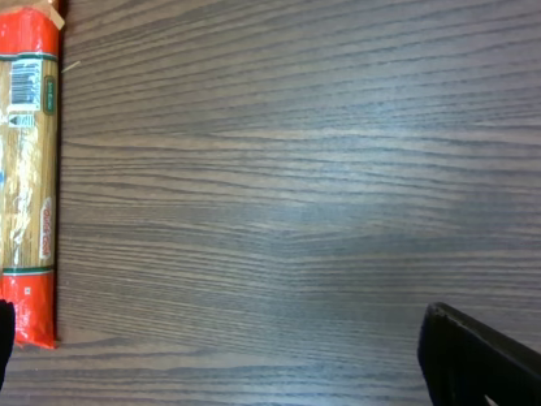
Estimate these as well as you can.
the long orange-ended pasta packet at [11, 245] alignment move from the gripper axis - 169 millimeters to the left, 130 millimeters down
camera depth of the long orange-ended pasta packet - 348 millimeters
